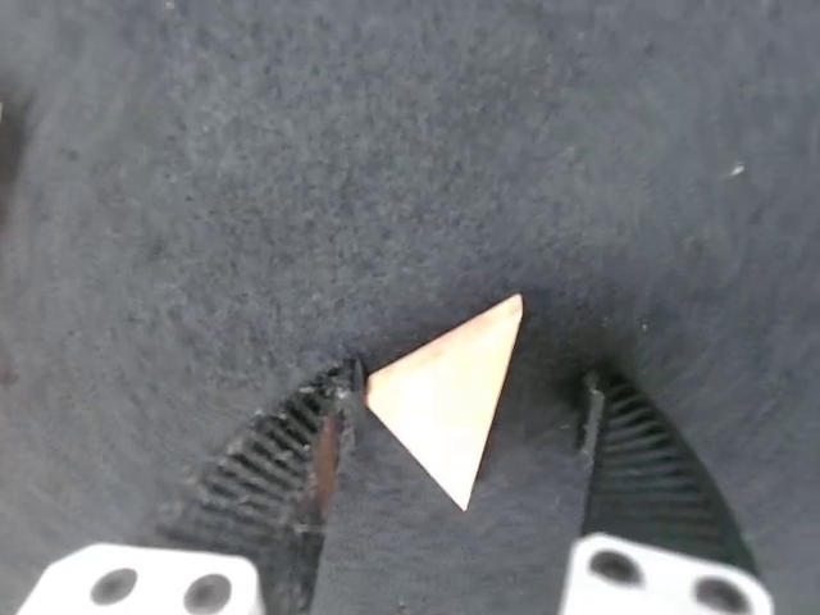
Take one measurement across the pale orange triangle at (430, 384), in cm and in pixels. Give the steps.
True size ≈ 2.5 cm
Opposite edges: (380, 369), (497, 404)
Size in the image = √((497 − 380)² + (404 − 369)²) = 122 px
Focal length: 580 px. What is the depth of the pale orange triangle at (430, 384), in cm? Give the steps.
Depth = focal length × true size / size in the image = 580 × 2.5 / 122 = 11.9 cm
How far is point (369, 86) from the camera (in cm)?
9.2
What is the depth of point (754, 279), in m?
0.11
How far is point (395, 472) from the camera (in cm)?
12.5
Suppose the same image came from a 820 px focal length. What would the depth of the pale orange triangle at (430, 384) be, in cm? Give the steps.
Depth = focal length × true size / size in the image = 820 × 2.5 / 122 = 16.8 cm
